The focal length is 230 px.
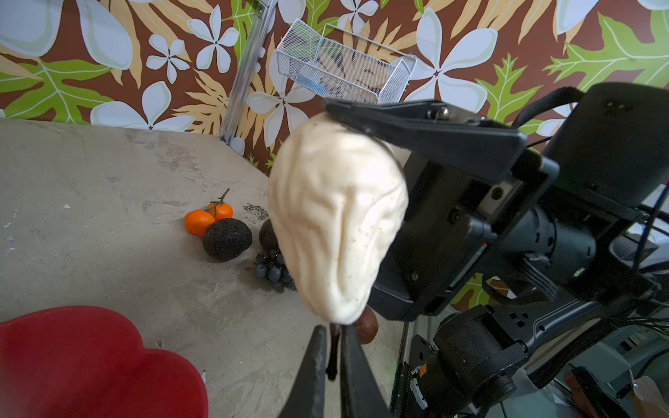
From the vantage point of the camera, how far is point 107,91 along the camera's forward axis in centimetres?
49.0

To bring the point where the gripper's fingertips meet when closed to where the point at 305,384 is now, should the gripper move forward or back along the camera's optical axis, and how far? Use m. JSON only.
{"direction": "back", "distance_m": 0.029}

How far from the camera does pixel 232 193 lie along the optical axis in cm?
52.1

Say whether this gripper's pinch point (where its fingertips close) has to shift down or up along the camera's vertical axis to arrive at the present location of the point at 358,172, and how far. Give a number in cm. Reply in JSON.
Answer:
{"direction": "up", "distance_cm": 6.3}

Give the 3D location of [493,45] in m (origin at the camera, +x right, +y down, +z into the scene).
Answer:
(0.324, -0.304, 0.475)

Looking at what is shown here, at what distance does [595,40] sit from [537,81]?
9.1 centimetres

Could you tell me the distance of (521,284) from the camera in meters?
0.149

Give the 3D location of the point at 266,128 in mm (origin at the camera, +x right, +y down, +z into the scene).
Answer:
(-215, -232, 751)

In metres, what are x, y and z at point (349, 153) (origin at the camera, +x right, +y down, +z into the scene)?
(0.006, -0.019, 0.090)

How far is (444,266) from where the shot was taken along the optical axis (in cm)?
11.9

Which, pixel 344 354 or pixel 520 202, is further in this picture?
pixel 520 202

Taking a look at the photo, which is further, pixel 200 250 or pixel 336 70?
pixel 336 70

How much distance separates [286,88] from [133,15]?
13.63 inches

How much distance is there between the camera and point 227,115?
30.03 inches

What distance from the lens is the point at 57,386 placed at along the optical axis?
6.81 inches

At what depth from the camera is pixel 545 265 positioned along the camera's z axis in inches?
5.62

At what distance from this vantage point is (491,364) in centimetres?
26.1

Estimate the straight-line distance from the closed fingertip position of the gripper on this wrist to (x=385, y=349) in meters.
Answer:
0.350

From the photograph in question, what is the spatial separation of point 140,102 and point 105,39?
0.127m

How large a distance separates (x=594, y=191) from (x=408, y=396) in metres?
0.318

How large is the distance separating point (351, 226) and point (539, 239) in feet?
0.415

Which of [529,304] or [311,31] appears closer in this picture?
[529,304]

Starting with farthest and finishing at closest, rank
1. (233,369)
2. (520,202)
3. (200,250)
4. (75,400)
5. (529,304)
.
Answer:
(200,250) > (529,304) > (233,369) > (75,400) > (520,202)

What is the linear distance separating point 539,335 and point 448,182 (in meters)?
0.274

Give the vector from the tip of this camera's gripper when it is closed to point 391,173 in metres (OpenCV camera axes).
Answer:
(0.024, -0.063, 0.002)

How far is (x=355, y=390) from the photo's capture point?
62 mm

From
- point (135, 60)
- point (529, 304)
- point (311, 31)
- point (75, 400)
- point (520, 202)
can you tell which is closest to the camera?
point (520, 202)
